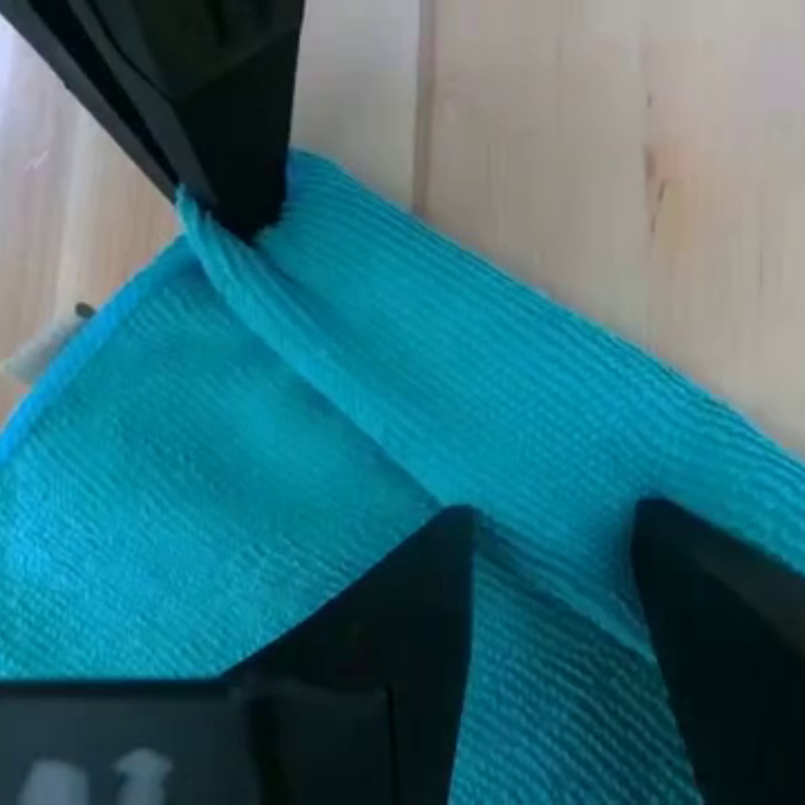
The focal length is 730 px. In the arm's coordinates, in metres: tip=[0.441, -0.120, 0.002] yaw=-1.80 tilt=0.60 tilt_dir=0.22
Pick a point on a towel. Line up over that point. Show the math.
Towel: at (551, 548)
Going straight down, the gripper lands at: (551, 536)
Error right in the image ≈ 0.000 m
Error up in the image ≈ -0.002 m
Image right, in the arm's axes = (cos(yaw), sin(yaw)) = (cos(-1.80), sin(-1.80)) = (-0.227, -0.974)
Image up, in the arm's axes = (-sin(yaw), cos(yaw)) = (0.974, -0.227)
Move = error right × image right + error up × image up = 0.000 × (-0.227, -0.974) + (-0.002) × (0.974, -0.227) = (-0.002, 0.000) m
Goal = tip + move = (0.441, -0.120) + (-0.002, 0.000) = (0.439, -0.120) m
Length of the move = √((-0.002)² + 0.000²) = 0.002 m
Lined up before the move (within 0.02 m)? 0.002 < 0.02, so yes
